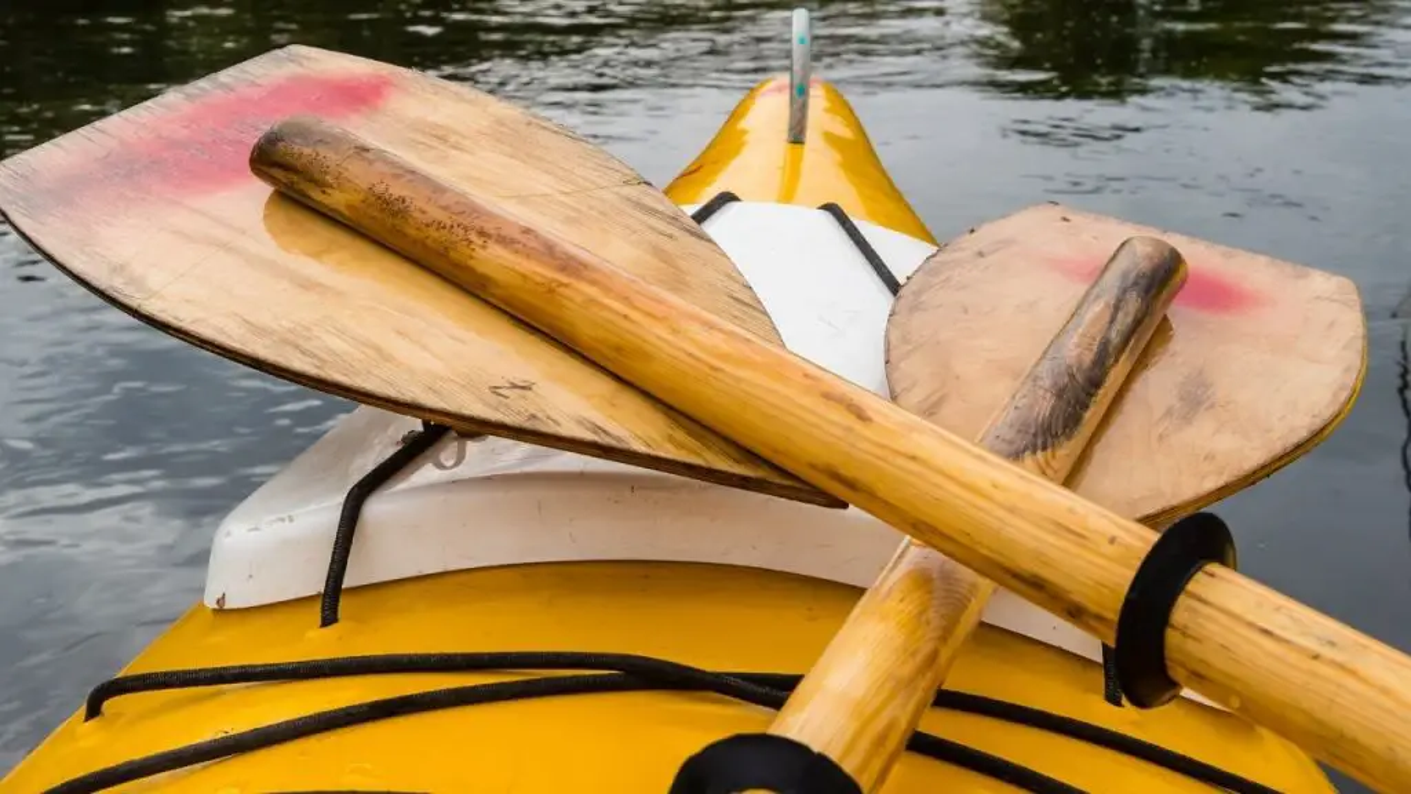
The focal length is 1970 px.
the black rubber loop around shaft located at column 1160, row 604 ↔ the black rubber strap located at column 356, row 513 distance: 0.425 m
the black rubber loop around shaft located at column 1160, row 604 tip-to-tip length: 0.082 m
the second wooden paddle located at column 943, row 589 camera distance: 0.889 m
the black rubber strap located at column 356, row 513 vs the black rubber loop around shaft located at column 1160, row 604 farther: the black rubber strap
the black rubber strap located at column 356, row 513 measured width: 0.011 m
